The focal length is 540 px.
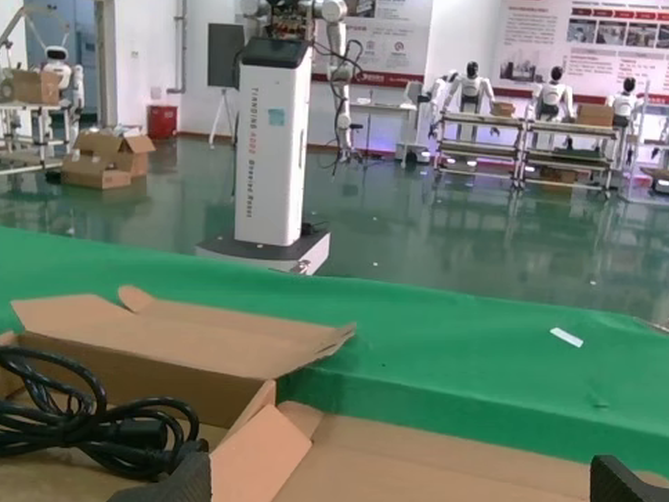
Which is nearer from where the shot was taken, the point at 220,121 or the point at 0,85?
the point at 0,85

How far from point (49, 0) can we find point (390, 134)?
3876 mm

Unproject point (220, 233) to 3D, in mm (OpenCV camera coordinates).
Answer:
(-773, -123, 3735)

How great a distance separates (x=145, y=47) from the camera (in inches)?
260.69

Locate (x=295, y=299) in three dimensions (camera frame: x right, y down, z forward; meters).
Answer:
(-0.053, 0.066, 0.747)

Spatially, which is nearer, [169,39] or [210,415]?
[210,415]

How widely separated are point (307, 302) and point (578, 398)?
0.361 metres

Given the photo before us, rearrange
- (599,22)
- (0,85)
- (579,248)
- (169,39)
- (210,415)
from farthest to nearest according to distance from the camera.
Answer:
(169,39), (599,22), (0,85), (579,248), (210,415)

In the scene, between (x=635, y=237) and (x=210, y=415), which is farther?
(x=635, y=237)

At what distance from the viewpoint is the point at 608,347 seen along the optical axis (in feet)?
2.091

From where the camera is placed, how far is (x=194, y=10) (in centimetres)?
676.8

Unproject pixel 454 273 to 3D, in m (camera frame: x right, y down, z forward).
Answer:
(0.727, 0.134, 3.263)

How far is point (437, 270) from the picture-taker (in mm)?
3273

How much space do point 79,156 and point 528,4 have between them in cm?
496.3

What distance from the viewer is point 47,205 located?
4190 mm

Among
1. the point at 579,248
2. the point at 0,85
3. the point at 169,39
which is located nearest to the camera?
the point at 579,248

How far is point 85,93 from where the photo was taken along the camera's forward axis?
612.2 centimetres

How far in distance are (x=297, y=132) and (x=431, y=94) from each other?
3.941 metres

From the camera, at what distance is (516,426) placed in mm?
476

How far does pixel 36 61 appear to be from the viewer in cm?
552.7

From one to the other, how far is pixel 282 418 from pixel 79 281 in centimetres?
46.6

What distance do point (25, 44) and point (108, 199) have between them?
84.24 inches

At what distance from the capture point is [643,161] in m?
5.653
